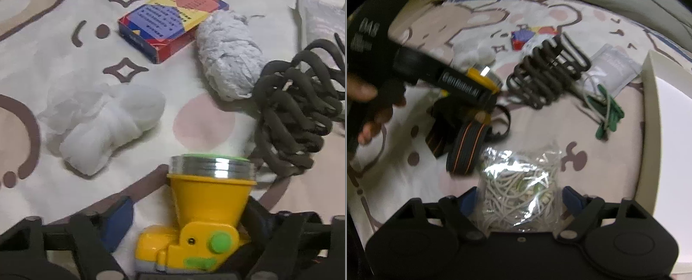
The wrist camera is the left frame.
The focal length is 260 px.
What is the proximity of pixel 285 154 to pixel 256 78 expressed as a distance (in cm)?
5.7

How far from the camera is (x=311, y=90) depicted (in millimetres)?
134

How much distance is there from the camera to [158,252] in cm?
11.9

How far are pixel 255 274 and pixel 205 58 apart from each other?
15.8cm

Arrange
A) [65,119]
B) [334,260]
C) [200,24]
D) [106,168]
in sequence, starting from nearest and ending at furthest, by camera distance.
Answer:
[334,260] < [65,119] < [106,168] < [200,24]

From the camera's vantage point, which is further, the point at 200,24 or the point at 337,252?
the point at 200,24

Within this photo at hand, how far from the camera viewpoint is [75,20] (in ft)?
0.771

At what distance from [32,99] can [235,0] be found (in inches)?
8.69

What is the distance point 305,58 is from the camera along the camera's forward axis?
13.5 cm

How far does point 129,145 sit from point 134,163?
0.013 m

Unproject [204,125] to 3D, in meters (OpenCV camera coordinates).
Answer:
(0.023, -0.011, 0.188)

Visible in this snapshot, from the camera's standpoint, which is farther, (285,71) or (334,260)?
(285,71)

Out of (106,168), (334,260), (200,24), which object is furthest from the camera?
(200,24)

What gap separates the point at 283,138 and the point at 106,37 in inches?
7.02

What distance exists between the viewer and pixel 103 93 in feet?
0.526

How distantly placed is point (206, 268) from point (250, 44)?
0.498 ft

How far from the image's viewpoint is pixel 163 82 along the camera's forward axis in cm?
20.5

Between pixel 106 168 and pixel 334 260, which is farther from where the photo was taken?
pixel 106 168

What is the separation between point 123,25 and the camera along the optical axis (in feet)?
0.724

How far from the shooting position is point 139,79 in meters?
0.207

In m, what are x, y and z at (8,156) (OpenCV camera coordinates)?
(-0.128, 0.013, 0.175)

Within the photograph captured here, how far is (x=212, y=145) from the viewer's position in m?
0.182

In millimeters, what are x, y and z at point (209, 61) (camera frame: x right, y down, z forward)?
(26, -57, 182)
